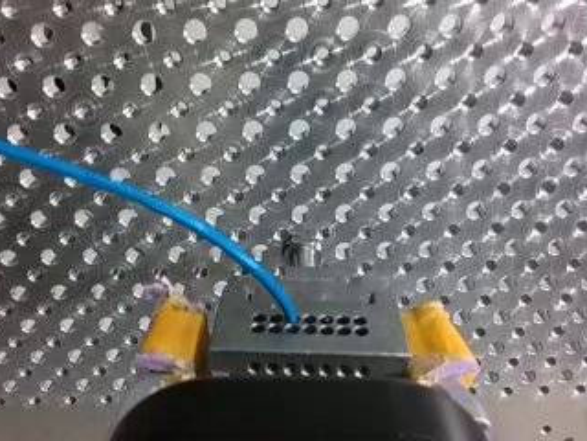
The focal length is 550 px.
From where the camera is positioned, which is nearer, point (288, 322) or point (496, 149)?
point (288, 322)

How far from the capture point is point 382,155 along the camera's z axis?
243 mm

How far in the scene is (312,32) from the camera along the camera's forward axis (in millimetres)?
221

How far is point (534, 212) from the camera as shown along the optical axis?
0.834ft

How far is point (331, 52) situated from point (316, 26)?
0.011 m

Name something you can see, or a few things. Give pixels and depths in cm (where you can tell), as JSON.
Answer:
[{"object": "grey connector block", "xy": [312, 335], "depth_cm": 12.8}, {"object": "blue cable", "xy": [132, 197]}]

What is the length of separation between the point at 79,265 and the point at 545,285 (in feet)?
0.749

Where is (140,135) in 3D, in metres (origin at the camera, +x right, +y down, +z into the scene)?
(-0.066, -0.037, 0.239)

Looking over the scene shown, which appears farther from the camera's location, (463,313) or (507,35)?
(463,313)

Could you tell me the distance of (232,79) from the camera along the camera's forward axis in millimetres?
229

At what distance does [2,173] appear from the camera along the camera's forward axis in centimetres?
24.7

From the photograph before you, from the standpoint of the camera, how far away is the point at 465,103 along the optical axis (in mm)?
234

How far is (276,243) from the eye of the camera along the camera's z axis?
262mm

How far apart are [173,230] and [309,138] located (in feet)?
0.253

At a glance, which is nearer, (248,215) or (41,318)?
(248,215)

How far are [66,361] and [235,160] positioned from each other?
0.482ft

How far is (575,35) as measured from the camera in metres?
0.221

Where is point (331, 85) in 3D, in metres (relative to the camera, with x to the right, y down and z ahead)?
(0.016, -0.056, 0.229)
